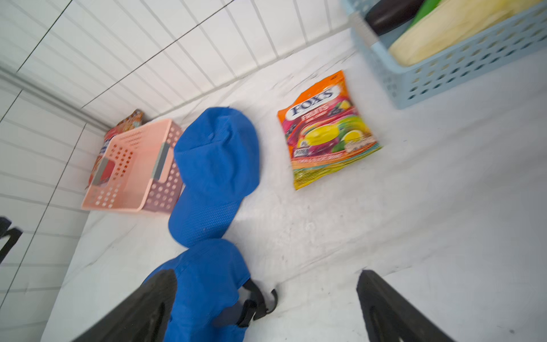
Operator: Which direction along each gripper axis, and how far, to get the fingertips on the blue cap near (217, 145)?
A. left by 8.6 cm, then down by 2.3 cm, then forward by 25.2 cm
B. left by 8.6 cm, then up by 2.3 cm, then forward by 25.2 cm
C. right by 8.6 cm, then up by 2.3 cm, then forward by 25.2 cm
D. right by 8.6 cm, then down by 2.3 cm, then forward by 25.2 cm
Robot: A
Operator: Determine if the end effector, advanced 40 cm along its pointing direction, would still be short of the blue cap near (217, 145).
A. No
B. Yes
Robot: A
